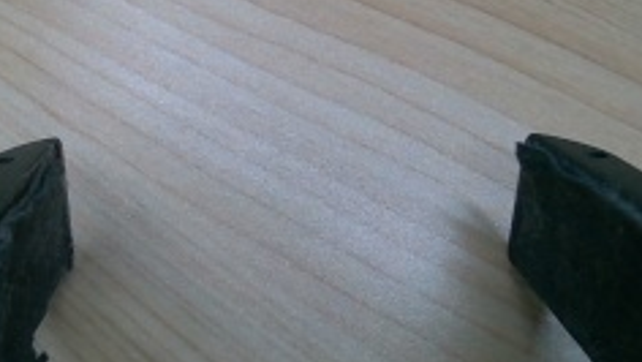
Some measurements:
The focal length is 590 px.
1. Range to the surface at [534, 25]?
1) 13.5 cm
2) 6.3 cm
1) 13.5 cm
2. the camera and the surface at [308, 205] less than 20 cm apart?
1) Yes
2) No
1) Yes
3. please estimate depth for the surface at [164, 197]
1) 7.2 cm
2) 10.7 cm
2) 10.7 cm
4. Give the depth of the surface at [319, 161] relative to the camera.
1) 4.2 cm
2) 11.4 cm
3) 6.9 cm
2) 11.4 cm
